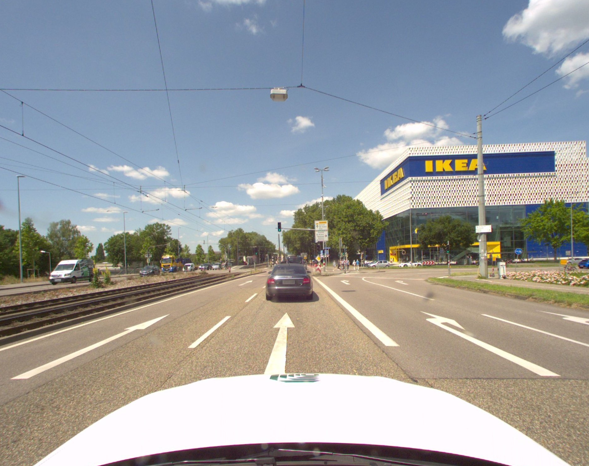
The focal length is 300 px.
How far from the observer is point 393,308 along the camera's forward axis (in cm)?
901

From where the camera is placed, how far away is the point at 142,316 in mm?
8452

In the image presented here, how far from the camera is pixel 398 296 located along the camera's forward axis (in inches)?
487

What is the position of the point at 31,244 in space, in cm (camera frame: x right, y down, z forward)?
(-3325, 147, 3763)

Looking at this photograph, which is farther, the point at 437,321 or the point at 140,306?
the point at 140,306

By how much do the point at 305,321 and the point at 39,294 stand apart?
16496 millimetres

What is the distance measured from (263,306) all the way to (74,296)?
12.0 meters

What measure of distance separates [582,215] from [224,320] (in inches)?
3471

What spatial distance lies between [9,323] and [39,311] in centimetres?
192

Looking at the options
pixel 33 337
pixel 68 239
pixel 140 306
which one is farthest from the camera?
pixel 68 239

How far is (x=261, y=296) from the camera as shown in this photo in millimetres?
12587

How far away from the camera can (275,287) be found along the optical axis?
10691 millimetres

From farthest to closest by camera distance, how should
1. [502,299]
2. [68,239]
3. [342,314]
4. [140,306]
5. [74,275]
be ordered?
[68,239]
[74,275]
[502,299]
[140,306]
[342,314]

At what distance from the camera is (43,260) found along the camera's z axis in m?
69.1

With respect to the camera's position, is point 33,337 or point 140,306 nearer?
point 33,337

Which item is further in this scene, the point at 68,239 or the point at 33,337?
the point at 68,239

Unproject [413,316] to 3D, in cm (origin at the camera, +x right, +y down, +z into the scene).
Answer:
(313, 219, 782)

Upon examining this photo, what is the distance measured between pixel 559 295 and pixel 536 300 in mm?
675

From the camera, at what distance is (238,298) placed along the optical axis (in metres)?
12.2

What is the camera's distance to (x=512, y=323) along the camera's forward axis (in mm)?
6911

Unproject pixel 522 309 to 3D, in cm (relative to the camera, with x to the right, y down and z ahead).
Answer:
(673, 223, 881)

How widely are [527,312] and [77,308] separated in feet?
50.1

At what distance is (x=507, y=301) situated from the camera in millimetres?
10593
